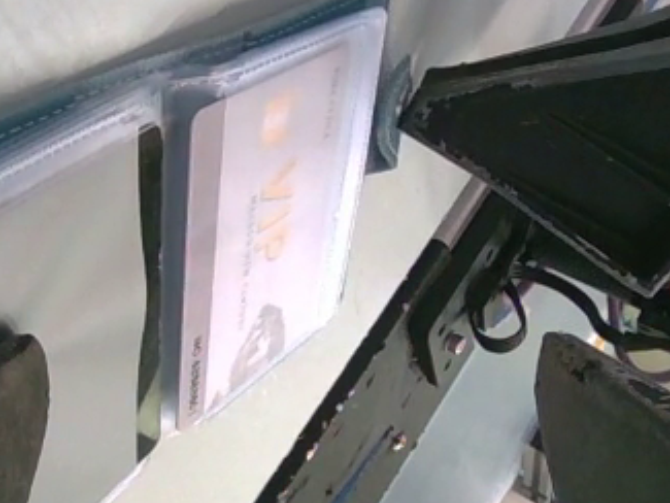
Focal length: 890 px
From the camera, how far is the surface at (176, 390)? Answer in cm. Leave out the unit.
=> 19.9
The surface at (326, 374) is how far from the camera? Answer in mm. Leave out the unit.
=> 313
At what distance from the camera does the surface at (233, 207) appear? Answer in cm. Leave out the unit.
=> 18.7
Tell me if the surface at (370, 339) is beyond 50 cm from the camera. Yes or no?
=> No
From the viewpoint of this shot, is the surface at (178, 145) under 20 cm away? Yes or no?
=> Yes
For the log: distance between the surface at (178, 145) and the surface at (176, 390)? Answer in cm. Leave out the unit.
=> 6.2
